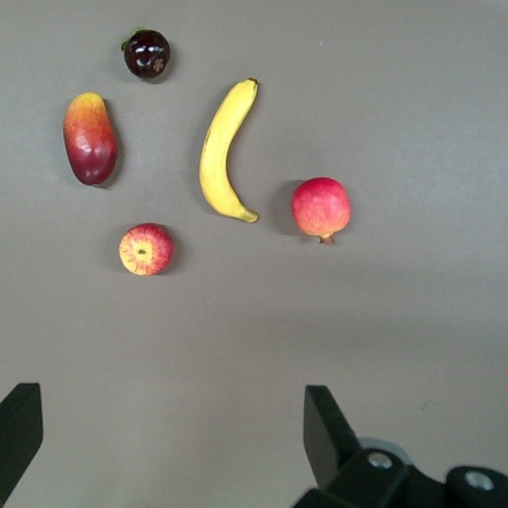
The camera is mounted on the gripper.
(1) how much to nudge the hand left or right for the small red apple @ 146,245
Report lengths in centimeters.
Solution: 6.0 centimeters to the left, approximately.
